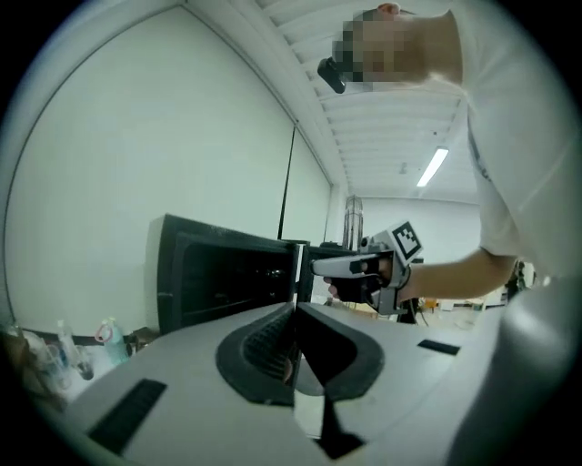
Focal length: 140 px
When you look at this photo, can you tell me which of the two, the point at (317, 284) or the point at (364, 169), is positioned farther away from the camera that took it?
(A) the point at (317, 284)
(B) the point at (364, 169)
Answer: B
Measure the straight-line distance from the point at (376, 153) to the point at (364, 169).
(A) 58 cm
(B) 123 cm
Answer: A
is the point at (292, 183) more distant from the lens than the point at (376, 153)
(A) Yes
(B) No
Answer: B
